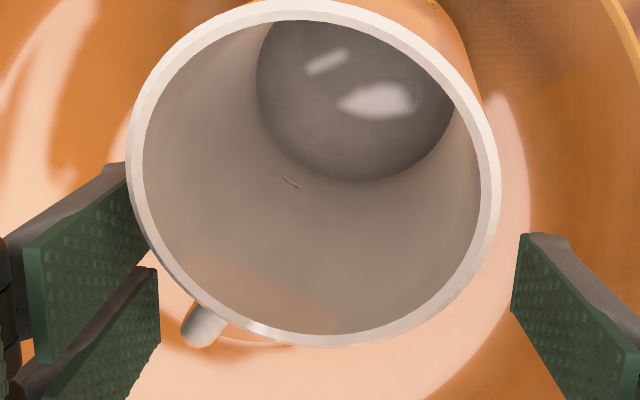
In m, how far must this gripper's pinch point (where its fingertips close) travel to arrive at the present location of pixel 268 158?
0.06

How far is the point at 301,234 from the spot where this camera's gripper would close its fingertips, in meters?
0.02

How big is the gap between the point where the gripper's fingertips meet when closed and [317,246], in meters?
0.02

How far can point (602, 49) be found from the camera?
171 millimetres

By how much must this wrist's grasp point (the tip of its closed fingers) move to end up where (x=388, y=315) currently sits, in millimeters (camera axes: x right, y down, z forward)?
(12, 3, -28)

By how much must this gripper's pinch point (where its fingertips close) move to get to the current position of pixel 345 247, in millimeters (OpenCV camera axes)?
(4, -11, 10)

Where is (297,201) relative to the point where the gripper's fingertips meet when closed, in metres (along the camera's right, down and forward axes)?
(-0.012, -0.024, 0.030)

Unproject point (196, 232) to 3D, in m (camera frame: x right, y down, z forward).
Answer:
(-0.032, 0.008, 0.157)

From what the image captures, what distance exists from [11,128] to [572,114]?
19.4 centimetres

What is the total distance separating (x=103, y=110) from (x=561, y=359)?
0.17 m

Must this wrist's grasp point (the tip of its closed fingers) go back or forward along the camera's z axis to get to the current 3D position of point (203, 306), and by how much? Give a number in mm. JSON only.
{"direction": "back", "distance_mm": 25}

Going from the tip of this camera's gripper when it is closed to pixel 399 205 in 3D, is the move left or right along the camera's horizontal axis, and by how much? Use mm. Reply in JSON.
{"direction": "right", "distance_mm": 22}

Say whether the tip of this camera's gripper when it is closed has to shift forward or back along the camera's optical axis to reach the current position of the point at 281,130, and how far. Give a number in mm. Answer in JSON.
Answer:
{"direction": "forward", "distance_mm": 48}

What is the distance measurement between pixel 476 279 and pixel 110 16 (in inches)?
6.44

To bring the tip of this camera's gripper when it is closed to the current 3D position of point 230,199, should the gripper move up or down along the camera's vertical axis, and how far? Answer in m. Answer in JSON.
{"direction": "up", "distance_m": 0.025}

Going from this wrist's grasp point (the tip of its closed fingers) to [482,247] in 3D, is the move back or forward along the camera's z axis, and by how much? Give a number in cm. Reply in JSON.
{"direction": "back", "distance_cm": 4.5}

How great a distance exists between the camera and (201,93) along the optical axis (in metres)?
0.16

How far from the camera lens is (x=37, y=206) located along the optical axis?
23.3cm

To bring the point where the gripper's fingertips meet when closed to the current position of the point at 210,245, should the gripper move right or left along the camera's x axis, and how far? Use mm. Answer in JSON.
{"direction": "left", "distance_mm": 33}

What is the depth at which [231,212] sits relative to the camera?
176 mm
